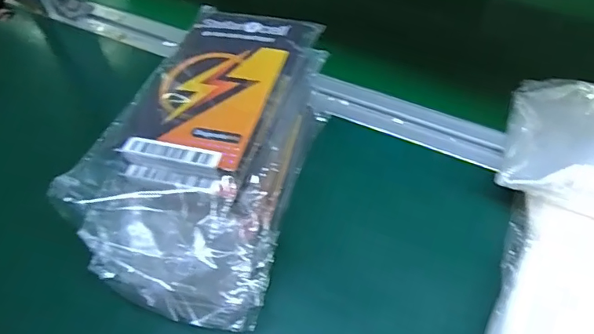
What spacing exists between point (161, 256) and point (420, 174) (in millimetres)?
194

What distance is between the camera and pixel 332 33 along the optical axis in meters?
1.084

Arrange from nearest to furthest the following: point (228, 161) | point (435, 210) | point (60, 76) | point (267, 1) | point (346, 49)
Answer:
point (228, 161)
point (435, 210)
point (60, 76)
point (267, 1)
point (346, 49)

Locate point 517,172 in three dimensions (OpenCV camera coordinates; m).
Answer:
(0.153, 0.004, 0.348)

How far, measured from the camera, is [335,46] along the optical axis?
43.11 inches

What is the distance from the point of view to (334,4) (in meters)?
1.044

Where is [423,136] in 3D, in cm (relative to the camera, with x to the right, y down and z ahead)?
(11.0, -2.7, 43.7)

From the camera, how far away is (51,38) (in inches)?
25.18

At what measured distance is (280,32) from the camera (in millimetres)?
350

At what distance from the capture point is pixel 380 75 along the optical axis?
114.0cm

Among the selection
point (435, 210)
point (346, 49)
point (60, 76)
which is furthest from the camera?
point (346, 49)

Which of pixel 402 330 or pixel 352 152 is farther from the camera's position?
pixel 352 152

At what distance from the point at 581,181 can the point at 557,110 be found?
0.072 metres

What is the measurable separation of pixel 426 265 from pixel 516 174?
0.089 meters

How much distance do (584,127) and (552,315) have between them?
139 millimetres

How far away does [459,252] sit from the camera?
1.166 feet

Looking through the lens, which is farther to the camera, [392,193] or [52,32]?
[52,32]

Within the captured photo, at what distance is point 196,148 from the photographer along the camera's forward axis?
0.296 metres

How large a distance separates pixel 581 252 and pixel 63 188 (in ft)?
1.133

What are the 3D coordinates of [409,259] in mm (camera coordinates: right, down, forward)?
(79, 65, 356)

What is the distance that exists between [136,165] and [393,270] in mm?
185

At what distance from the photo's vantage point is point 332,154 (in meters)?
0.397

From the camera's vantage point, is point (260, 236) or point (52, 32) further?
point (52, 32)
